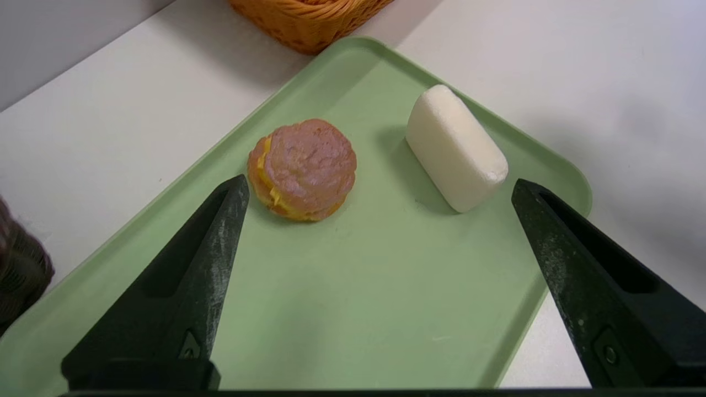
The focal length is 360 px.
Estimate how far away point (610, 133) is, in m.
0.333
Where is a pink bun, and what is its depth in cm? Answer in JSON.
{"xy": [302, 168], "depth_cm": 22.9}
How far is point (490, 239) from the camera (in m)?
0.280
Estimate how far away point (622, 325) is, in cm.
7.2
